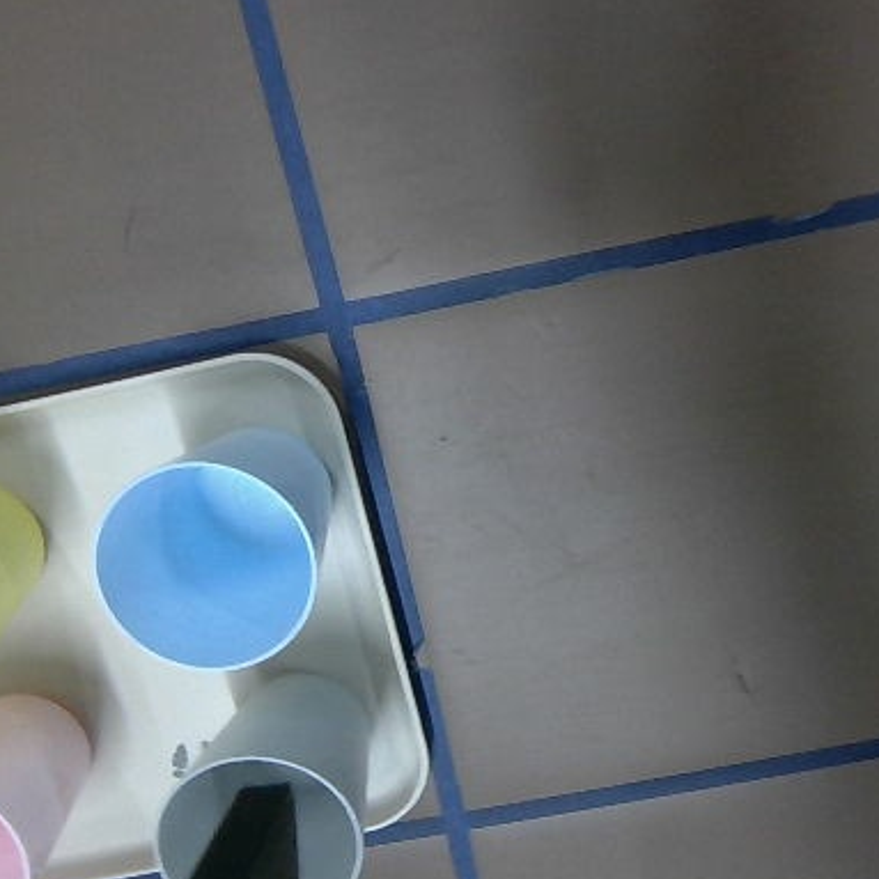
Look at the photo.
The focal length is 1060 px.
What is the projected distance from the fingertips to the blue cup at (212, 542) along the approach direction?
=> 0.265 m
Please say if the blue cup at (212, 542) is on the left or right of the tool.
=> left
